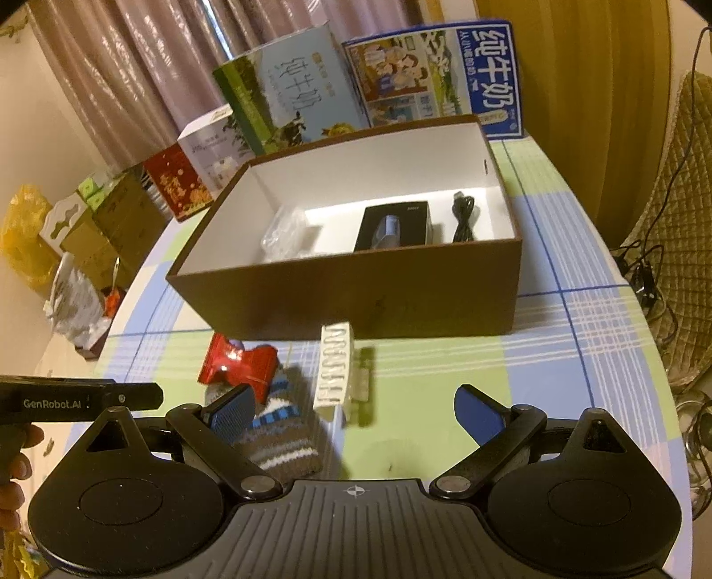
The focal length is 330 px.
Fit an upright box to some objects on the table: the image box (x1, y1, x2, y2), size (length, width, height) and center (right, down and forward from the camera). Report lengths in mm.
- white plastic object: [313, 322, 368, 422]; [87, 32, 46]; [-12, 79, 292] mm

